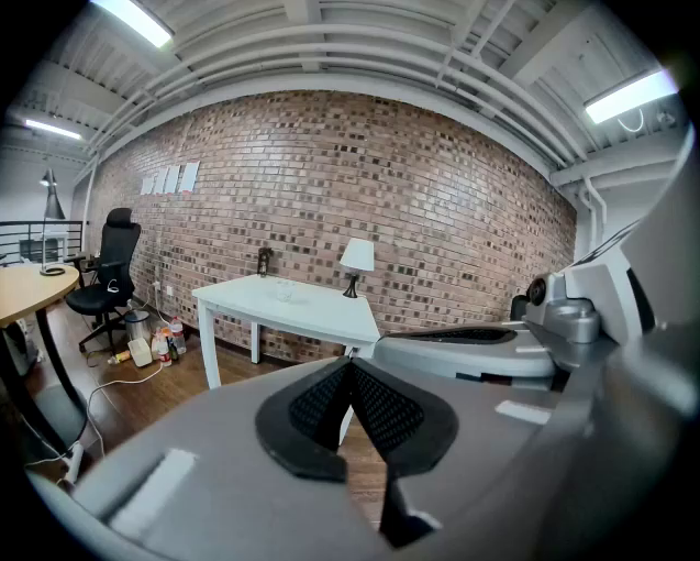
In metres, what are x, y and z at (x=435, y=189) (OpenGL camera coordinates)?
(0.649, 0.686, -1.081)

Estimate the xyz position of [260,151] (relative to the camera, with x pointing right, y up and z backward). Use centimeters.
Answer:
(-70.4, 102.4, -101.9)

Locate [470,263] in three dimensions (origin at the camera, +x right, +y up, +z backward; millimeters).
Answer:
(978, 136, -1168)

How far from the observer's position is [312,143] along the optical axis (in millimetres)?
1022

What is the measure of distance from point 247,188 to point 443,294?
1.734 m

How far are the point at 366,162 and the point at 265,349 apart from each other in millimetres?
1703

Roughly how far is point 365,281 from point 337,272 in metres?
0.205

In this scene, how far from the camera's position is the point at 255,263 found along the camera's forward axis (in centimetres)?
115.4

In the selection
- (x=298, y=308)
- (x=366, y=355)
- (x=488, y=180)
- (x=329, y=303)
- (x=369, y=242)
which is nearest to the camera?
(x=366, y=355)

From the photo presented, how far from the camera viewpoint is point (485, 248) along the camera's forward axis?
115.1 centimetres

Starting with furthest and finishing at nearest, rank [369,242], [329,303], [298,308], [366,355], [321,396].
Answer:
1. [369,242]
2. [329,303]
3. [298,308]
4. [366,355]
5. [321,396]

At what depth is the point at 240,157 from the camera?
1.020 m

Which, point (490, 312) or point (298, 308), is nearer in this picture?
point (298, 308)

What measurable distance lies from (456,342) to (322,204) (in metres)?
1.192

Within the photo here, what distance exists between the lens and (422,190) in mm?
1083

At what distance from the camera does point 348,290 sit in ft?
3.498

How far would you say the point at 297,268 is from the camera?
1.160 metres

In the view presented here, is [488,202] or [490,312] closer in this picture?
[488,202]

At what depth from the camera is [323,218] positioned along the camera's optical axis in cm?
110.9

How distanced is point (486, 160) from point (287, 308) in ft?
6.342

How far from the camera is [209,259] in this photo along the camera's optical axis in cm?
114.8

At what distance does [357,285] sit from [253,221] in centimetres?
92.0

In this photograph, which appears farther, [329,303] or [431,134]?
[431,134]
